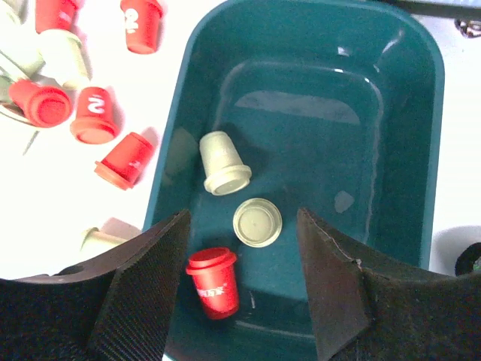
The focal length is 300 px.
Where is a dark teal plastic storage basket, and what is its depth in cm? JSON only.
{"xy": [323, 90], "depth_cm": 24.5}
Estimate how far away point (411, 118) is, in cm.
19.8
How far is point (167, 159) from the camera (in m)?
0.188
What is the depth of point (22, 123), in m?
0.242
